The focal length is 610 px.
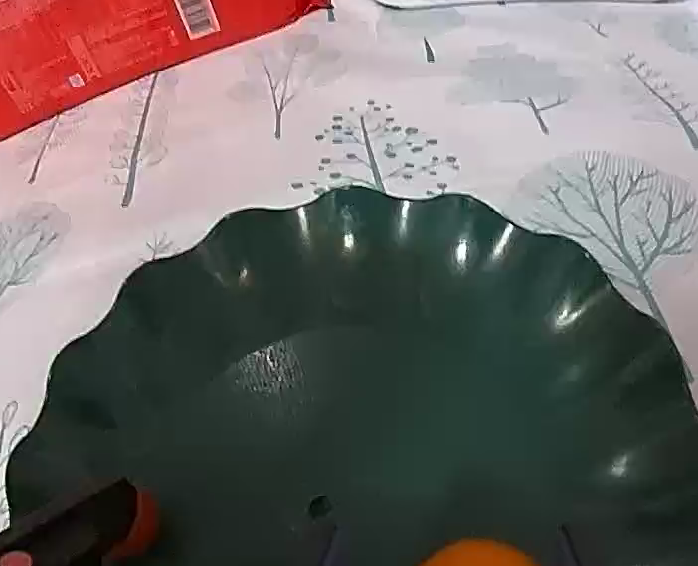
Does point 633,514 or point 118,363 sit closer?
point 633,514

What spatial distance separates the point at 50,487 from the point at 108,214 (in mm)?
165

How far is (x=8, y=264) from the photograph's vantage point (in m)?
0.32

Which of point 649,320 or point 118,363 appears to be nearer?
point 649,320

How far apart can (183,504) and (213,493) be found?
0.48 inches

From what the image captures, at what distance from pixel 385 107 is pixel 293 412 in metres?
0.19

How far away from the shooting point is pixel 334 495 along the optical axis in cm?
18.6

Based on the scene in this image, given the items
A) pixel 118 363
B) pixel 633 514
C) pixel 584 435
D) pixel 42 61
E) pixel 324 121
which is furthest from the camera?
pixel 42 61

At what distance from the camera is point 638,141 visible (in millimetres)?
273

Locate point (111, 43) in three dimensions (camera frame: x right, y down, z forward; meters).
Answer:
(-0.170, -0.172, 0.383)

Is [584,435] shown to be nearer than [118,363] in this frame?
Yes

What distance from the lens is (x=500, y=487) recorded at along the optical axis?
17.4 cm

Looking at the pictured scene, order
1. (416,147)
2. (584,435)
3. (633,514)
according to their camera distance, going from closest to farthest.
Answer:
1. (633,514)
2. (584,435)
3. (416,147)

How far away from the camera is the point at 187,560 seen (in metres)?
0.18

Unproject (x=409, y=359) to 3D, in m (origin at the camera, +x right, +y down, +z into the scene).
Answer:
(0.021, 0.027, 0.210)

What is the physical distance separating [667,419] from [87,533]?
16.2cm

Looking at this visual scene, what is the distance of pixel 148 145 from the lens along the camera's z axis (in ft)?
1.16

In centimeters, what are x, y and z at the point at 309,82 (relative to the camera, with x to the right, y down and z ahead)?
(-2.6, -12.1, 35.5)

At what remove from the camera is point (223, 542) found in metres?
0.18

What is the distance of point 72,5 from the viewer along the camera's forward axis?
1.142ft

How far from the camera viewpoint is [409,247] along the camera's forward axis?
22.8 centimetres

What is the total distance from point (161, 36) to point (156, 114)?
6.6 cm

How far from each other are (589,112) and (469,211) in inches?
4.77
